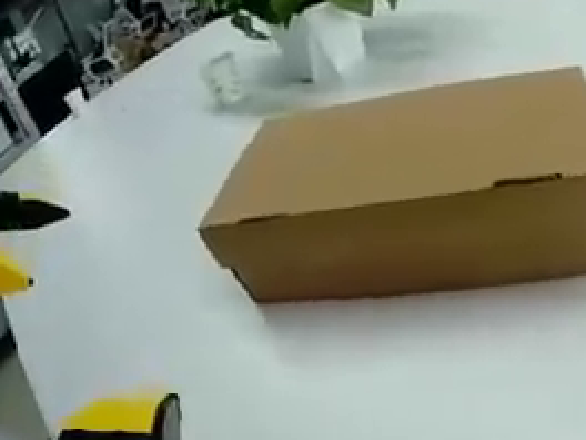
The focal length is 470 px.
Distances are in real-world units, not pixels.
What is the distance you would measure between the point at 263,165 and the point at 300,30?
1.294 ft

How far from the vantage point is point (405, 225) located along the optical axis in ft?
0.948

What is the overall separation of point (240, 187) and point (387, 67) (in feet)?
1.417

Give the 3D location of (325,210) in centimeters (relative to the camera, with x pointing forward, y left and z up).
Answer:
(30.1, -2.1, 0.6)

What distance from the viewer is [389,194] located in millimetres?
286

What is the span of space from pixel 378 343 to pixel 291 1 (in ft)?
1.507

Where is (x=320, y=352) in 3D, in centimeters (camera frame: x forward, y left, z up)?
(33.0, -1.7, -9.5)

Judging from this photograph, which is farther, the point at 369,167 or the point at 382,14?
the point at 382,14

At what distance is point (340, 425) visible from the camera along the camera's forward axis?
0.911ft

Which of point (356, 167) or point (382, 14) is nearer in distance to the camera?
point (356, 167)

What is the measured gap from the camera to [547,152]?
25.2 centimetres

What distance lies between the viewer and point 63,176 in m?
0.944

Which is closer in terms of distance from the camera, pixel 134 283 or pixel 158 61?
pixel 134 283

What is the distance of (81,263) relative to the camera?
1.959ft

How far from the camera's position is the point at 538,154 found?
25.4cm

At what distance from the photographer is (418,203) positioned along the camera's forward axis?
27.4 cm

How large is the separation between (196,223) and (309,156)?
0.226m
